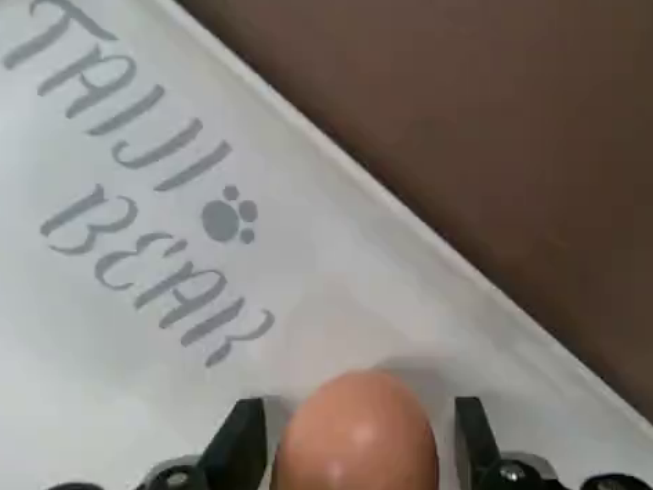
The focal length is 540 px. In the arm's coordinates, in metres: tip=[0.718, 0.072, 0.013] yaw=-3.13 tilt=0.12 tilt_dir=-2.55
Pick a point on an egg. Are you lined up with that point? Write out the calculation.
Egg: at (355, 454)
Where the gripper would land: (363, 417)
Gap right in the picture ~ -0.003 m
Gap up in the picture ~ 0.003 m
Picture right, in the arm's axes = (cos(yaw), sin(yaw)) = (cos(-3.13), sin(-3.13)) = (-1.000, -0.012)
Picture up, in the arm's axes = (-sin(yaw), cos(yaw)) = (0.012, -1.000)
Move = gap right * picture right + gap up * picture up = -0.003 * (-1.000, -0.012) + 0.003 * (0.012, -1.000) = (0.003, -0.003) m
Goal = tip + move = (0.718, 0.072) + (0.003, -0.003) = (0.721, 0.069) m
Length of the move = sqrt(0.003**2 + (-0.003)**2) = 0.004 m
Lined up (within 0.02 m)? 0.004 < 0.02, so yes
